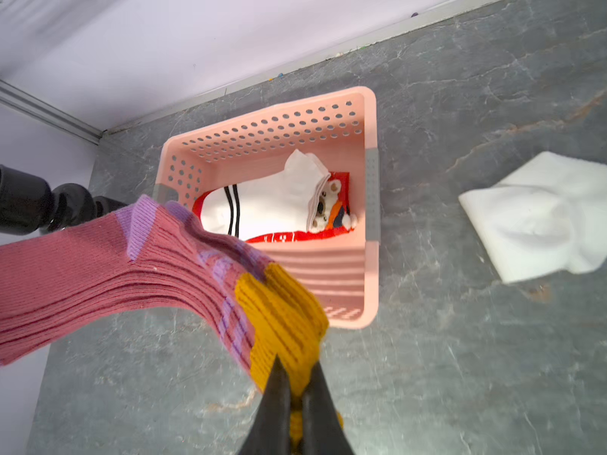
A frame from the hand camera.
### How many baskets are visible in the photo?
One basket

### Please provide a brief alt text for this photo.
Gripper holding a colourful sock near a pink basket

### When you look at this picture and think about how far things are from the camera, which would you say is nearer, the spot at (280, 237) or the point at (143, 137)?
Between the spot at (280, 237) and the point at (143, 137), the lens is nearest to the spot at (280, 237).

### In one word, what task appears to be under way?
Tidying

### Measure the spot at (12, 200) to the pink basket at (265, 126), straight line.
The straight-line distance between the spot at (12, 200) and the pink basket at (265, 126) is 36.6 centimetres.

